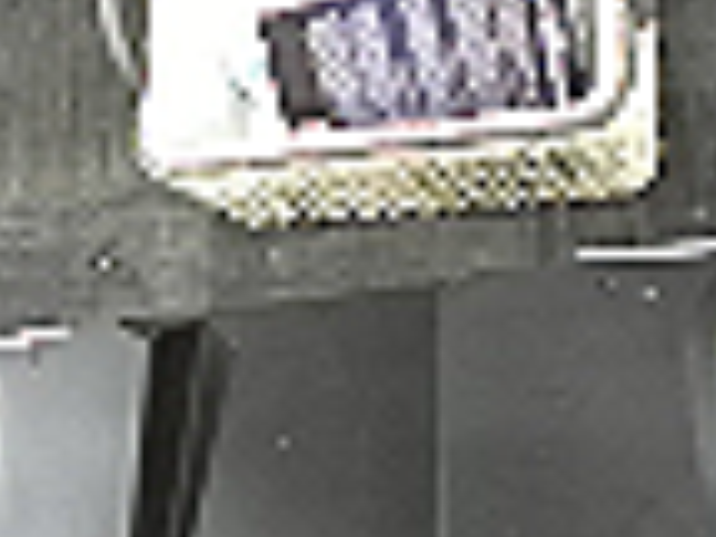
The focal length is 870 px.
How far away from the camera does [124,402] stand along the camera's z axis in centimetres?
53.5

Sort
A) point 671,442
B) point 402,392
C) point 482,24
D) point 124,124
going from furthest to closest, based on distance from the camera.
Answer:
point 124,124 → point 482,24 → point 402,392 → point 671,442

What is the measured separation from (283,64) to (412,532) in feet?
1.337

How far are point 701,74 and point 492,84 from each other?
6.98 inches

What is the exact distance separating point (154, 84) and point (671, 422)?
48.7cm

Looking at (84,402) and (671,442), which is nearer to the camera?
(671,442)

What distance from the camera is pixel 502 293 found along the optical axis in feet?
1.499

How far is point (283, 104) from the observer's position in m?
0.730

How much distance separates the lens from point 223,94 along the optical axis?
79.9 centimetres

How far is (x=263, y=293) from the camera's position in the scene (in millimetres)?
826

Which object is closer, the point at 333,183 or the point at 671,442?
the point at 671,442

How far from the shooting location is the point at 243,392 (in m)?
0.550

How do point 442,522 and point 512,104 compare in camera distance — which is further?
point 512,104

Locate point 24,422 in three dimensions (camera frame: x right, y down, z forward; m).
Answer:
(-0.217, 0.101, 0.563)

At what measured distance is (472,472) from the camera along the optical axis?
42.9cm

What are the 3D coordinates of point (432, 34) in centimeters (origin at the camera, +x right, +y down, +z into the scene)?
(5.7, -17.6, 66.8)

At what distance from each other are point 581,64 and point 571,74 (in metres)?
0.010

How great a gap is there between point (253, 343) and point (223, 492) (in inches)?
3.85

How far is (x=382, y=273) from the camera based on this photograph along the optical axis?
0.779 metres

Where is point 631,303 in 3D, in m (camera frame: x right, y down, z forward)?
(0.135, 0.017, 0.426)

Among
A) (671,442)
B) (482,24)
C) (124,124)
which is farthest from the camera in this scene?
(124,124)

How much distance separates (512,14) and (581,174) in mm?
127

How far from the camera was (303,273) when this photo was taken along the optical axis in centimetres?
81.2
